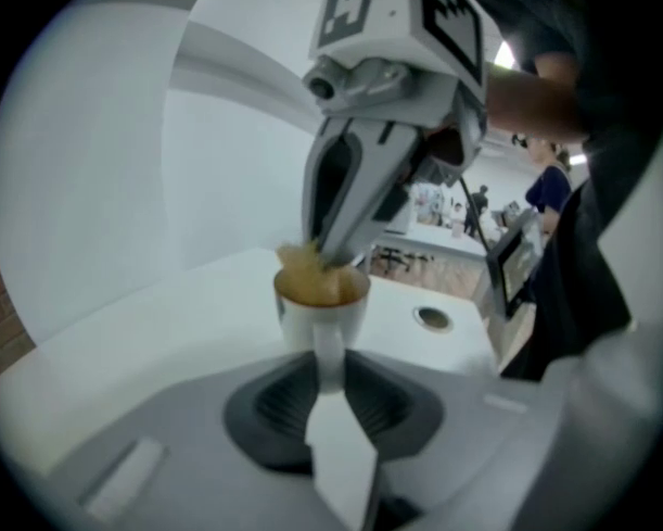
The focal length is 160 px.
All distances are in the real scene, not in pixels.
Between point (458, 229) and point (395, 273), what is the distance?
1468 mm

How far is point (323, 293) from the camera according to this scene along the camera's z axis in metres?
0.120

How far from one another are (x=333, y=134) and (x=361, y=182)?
5.7cm

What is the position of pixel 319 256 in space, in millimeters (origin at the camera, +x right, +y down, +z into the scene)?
(-9, -6, 121)

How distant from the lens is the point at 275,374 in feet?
0.229

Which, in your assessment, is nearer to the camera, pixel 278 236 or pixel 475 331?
pixel 475 331

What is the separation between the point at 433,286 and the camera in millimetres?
2128

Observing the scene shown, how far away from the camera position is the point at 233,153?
506 mm

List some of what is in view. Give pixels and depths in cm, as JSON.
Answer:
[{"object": "small white cup", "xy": [320, 313], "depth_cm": 11.5}]

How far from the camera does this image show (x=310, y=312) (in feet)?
0.372

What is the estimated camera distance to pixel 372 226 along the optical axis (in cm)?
10.3

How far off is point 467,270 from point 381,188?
3.773m

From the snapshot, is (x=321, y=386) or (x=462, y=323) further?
(x=462, y=323)

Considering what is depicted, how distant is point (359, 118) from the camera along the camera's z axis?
88 millimetres

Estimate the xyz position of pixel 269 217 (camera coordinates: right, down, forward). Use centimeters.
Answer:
(-30.3, -23.7, 75.9)

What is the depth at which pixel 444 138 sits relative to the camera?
0.086 m

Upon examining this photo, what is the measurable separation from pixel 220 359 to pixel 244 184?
672 mm

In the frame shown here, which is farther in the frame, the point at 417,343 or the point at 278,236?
the point at 278,236
